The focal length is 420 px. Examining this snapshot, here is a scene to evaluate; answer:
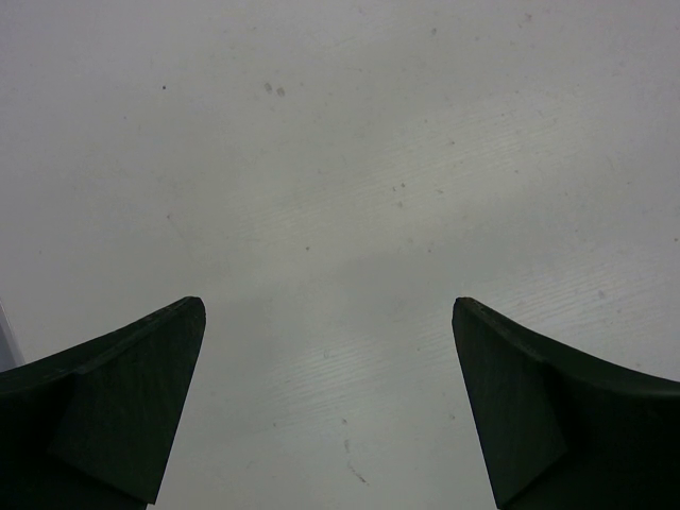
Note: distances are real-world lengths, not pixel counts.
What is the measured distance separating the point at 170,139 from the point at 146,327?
0.932 feet

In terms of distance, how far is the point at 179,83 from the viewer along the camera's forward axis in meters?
0.347

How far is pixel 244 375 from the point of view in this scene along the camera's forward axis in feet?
1.187

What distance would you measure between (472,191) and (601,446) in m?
0.294

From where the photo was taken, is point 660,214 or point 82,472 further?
point 660,214

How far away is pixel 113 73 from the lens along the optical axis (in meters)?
0.350

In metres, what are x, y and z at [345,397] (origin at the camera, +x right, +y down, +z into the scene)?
(0.003, 0.118, 0.357)

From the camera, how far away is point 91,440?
85 mm

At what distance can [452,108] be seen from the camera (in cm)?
33.5

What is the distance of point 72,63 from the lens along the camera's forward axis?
35.2 cm

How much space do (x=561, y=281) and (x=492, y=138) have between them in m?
0.130

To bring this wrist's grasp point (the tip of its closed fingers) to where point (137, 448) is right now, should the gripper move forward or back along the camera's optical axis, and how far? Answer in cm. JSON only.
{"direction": "back", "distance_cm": 4.6}

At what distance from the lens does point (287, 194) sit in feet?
1.142

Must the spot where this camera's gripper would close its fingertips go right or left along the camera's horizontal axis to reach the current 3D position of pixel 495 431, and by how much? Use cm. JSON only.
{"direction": "right", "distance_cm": 4.6}

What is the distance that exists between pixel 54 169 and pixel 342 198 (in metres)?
0.255

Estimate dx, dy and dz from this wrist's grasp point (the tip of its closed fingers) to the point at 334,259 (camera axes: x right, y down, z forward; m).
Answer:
(-0.001, -0.017, 0.200)

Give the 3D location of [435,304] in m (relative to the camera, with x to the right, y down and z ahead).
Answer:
(0.077, 0.036, 0.347)

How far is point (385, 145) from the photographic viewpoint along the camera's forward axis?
34.0 cm

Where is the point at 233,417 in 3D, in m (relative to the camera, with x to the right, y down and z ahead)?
(-0.097, 0.138, 0.365)

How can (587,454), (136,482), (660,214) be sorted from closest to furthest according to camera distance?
(587,454) < (136,482) < (660,214)

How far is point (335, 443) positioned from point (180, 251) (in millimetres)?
215

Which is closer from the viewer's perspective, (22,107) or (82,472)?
(82,472)

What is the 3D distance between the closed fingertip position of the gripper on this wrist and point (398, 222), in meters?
0.207

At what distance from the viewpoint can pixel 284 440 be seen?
1.193 feet

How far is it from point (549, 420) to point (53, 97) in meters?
0.436

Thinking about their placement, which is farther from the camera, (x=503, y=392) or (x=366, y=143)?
(x=366, y=143)

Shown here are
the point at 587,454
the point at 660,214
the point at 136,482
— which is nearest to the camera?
the point at 587,454
